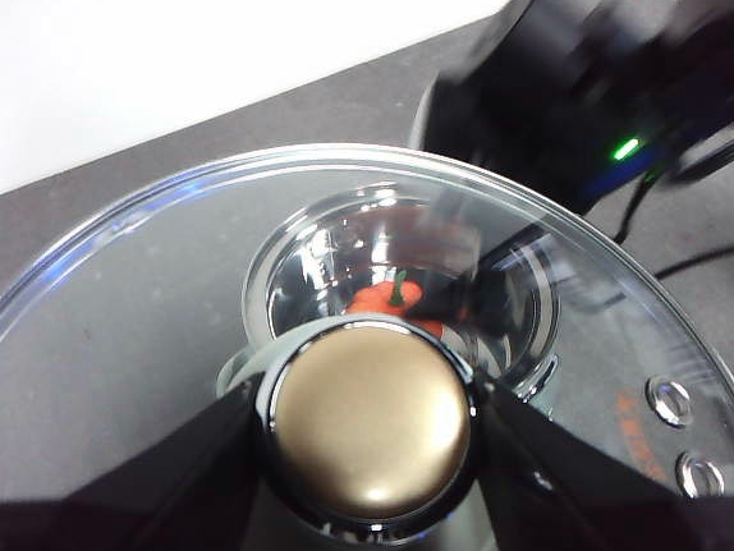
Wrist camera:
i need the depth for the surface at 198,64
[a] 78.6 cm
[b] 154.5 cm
[a] 78.6 cm

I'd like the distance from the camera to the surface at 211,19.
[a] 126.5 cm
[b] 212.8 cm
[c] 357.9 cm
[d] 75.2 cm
[d] 75.2 cm

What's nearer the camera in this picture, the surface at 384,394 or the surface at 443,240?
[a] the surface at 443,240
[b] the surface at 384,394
[b] the surface at 384,394

